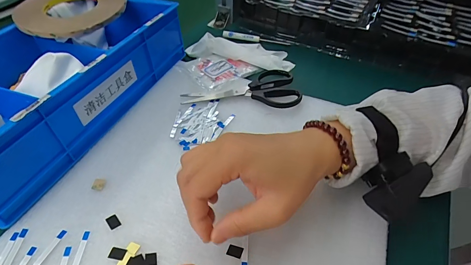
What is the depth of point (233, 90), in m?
0.41
